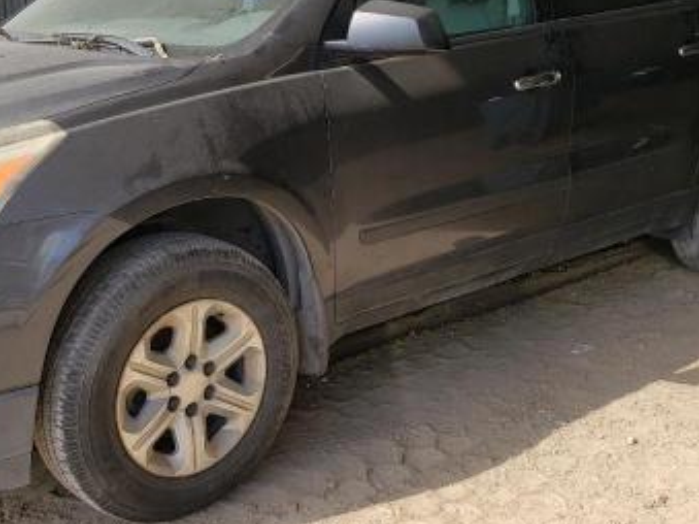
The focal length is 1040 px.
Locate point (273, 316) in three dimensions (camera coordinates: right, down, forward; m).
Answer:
(-0.22, 0.16, 2.98)

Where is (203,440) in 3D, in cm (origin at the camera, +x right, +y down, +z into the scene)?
(-41, 49, 288)

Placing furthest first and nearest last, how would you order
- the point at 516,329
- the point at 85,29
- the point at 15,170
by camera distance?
the point at 516,329 > the point at 85,29 > the point at 15,170

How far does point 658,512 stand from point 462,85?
1429 mm

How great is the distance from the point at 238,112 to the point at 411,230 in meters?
0.77

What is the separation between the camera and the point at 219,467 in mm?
2934

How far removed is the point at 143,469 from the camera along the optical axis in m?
2.75

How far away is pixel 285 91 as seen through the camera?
2990mm

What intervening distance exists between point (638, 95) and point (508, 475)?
1672 millimetres

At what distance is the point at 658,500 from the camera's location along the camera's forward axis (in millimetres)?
3068

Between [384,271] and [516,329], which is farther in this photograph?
[516,329]

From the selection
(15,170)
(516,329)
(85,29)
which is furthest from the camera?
(516,329)

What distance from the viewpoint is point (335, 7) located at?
314cm

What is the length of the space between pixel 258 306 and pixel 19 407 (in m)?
0.73

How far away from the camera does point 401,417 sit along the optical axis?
3537 mm

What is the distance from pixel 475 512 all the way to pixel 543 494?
0.78ft

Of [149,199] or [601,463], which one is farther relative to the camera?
[601,463]

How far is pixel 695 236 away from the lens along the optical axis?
4722mm

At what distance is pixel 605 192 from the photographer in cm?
405

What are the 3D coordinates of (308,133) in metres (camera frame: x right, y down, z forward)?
(-0.12, -0.38, 3.01)

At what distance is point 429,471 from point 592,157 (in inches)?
55.8

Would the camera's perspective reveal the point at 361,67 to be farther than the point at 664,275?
No

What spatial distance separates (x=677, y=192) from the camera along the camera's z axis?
4.43 m
